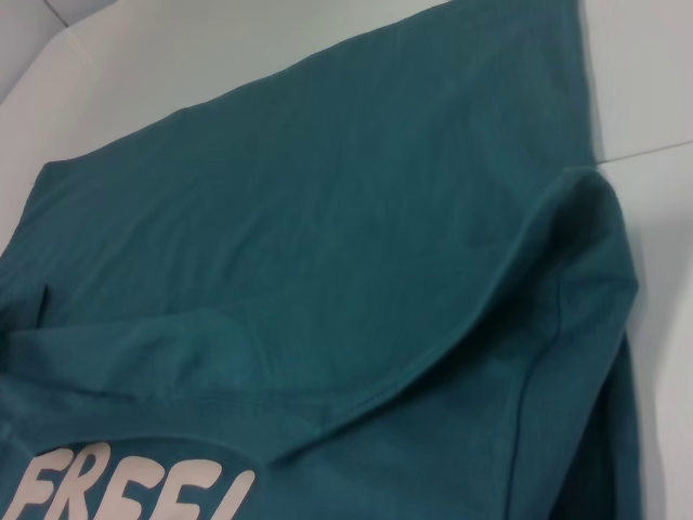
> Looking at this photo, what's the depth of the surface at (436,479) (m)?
Close to 0.256 meters.
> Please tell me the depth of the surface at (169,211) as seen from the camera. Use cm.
Roughly 50.8 centimeters from the viewpoint.
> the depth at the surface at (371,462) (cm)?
27.6 centimeters from the camera.
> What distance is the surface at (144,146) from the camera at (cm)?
About 61.0 centimeters from the camera.
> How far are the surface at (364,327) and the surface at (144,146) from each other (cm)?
About 37.2 centimeters apart.
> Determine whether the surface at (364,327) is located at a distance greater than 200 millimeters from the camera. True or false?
True.
